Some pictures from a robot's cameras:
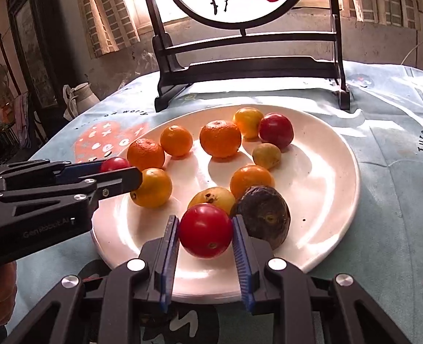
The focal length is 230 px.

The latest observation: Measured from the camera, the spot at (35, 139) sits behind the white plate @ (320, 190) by 1.28 metres.
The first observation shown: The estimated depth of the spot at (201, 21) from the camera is 0.36 metres.
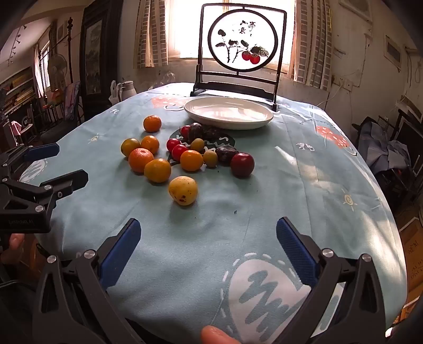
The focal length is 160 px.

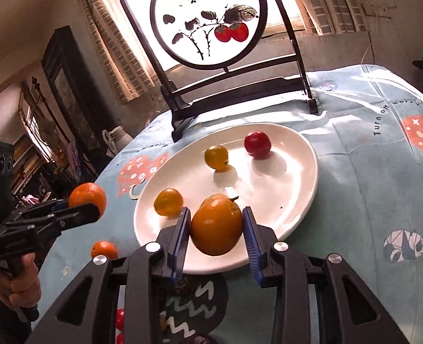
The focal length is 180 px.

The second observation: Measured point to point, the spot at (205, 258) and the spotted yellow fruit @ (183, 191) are 0.09 metres apart.
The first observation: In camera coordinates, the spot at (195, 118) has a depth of 0.30 metres.
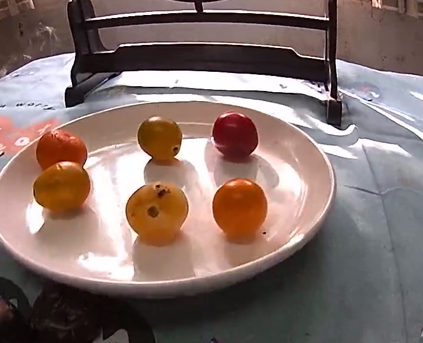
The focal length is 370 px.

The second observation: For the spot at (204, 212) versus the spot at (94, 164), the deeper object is the spot at (94, 164).
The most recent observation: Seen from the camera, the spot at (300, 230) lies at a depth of 0.22 metres.
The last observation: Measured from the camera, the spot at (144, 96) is 0.46 metres away.
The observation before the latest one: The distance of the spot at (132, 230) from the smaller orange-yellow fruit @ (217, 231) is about 0.23 metres.
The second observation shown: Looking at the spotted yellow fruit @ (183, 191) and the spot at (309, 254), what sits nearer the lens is the spot at (309, 254).
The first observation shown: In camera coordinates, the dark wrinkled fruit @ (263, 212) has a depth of 0.14 metres.
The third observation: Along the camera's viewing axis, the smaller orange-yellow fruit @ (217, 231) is 0.10 metres out.
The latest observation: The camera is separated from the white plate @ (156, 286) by 0.16 metres.
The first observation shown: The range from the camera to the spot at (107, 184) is 0.14 metres.
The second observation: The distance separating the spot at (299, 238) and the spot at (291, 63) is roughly 1.22 metres.
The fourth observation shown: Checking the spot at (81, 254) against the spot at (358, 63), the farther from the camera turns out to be the spot at (358, 63).
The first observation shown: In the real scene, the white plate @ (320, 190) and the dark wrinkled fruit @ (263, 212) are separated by 0.07 metres, point to point.
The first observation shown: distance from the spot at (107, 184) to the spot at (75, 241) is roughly 0.13 metres
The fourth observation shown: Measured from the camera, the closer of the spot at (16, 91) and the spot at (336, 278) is the spot at (336, 278).
